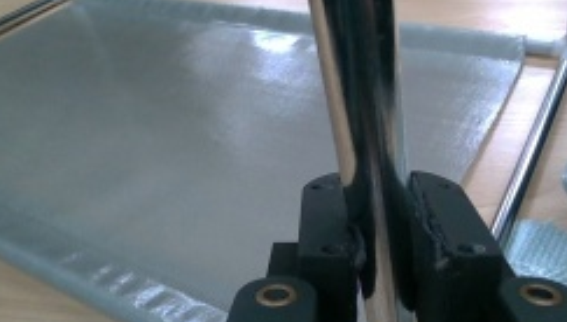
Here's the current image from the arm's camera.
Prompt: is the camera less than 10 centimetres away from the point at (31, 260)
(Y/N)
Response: N.

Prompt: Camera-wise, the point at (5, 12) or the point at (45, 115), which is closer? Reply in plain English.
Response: From the camera's viewpoint, the closer of the point at (5, 12) and the point at (45, 115) is the point at (45, 115).

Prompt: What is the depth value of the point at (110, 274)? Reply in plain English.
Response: The z-distance from the camera to the point at (110, 274) is 23.4 centimetres.

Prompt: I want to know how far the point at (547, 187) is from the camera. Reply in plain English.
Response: From where the picture was taken, the point at (547, 187) is about 22.0 centimetres away.

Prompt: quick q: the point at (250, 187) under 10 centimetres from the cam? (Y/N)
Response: N.

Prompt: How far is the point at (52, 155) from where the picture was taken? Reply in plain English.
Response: The distance between the lens and the point at (52, 155) is 32.1 centimetres.

